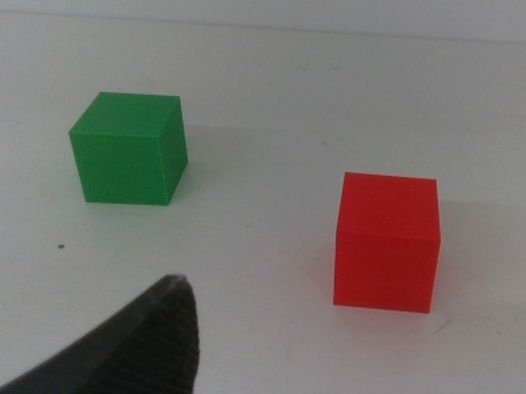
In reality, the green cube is 0.072 m wide.
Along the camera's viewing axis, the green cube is 0.346 m out.
